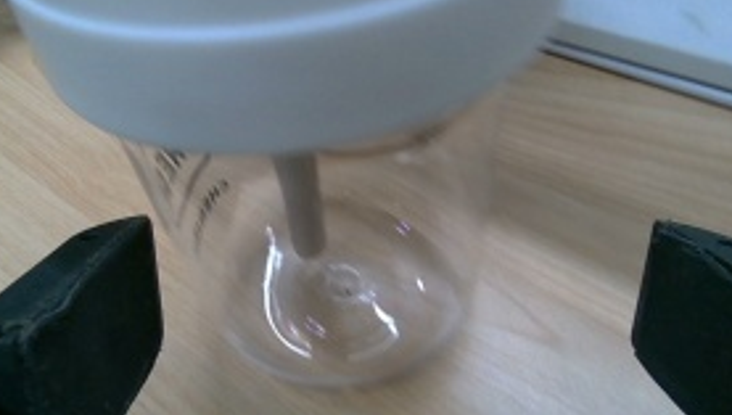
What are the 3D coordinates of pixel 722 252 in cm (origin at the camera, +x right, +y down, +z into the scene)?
(5.0, 0.6, 8.1)

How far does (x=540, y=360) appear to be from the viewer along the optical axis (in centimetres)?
14.1

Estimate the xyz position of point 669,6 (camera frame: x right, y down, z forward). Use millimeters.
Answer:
(112, -74, 217)

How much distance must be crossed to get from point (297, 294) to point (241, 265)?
20 mm

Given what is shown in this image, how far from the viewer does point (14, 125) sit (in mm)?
218

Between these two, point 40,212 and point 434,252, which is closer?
point 434,252

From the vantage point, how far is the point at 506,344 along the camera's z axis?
0.144m

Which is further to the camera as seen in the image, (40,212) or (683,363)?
(40,212)

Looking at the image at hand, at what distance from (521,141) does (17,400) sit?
16.9 centimetres

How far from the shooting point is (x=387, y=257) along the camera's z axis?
0.165 metres

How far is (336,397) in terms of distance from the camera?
136 mm

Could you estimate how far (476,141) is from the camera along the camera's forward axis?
0.197m

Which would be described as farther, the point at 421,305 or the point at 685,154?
the point at 685,154

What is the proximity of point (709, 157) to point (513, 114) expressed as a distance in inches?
2.47

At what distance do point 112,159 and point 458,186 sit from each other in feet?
0.396

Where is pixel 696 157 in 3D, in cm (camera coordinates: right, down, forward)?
(10.5, -1.6, 18.6)

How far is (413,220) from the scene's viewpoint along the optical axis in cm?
17.4

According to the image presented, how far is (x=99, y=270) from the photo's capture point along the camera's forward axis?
0.075 meters

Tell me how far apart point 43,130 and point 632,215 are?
0.208 m

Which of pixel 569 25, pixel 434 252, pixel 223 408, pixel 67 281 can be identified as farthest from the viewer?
pixel 569 25

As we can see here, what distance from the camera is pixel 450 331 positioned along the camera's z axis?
5.79 inches

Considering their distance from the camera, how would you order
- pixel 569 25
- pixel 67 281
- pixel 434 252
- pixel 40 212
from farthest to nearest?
1. pixel 569 25
2. pixel 40 212
3. pixel 434 252
4. pixel 67 281

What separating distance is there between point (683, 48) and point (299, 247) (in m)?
0.146
